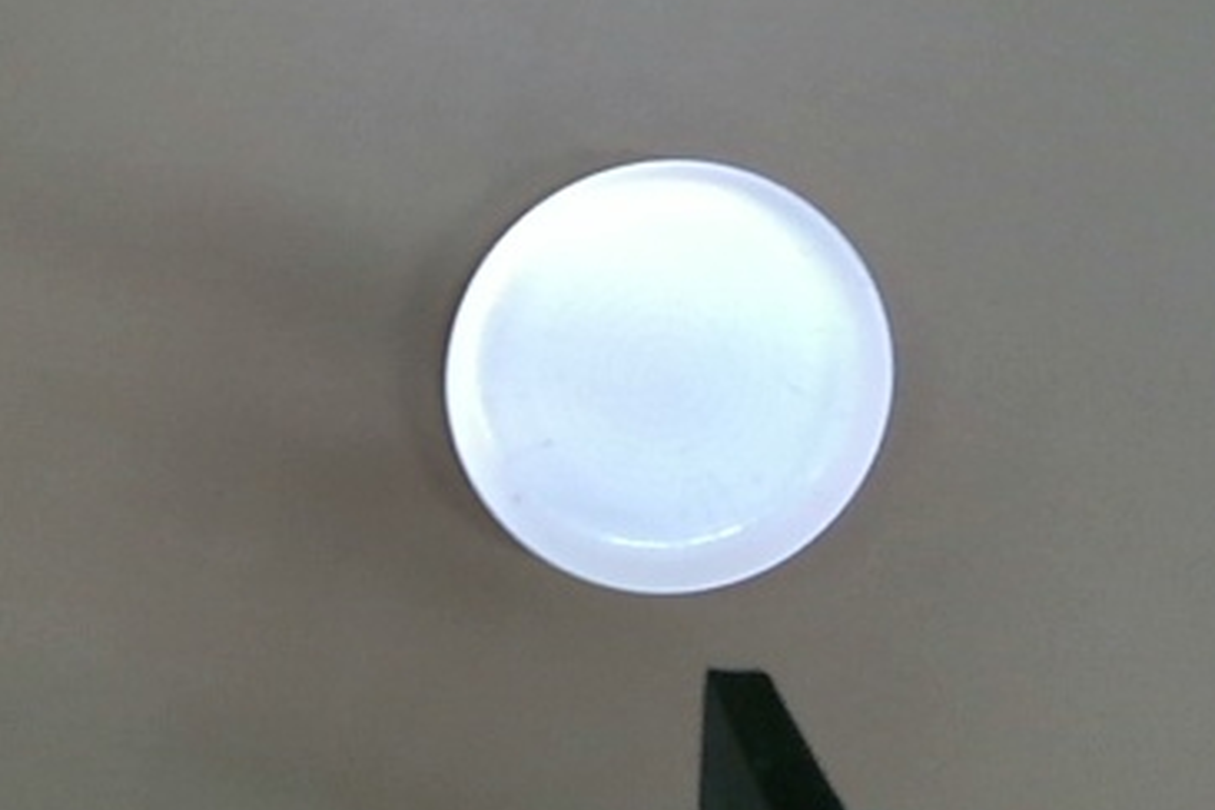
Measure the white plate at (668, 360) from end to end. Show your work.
Actual size ≈ 18.6 cm
Edge pixels: (446, 378), (891, 378)
Size in the image = 891 - 446 = 445 px
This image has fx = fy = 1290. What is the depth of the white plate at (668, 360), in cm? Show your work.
Depth = focal length × actual size / size in the image = 1290 × 18.6 / 445 = 53.9 cm
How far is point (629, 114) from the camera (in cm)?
53.7
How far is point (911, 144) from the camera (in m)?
0.536
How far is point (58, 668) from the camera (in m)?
0.574
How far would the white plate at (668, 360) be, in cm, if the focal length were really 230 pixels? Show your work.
Depth = focal length × actual size / size in the image = 230 × 18.6 / 445 = 9.6 cm
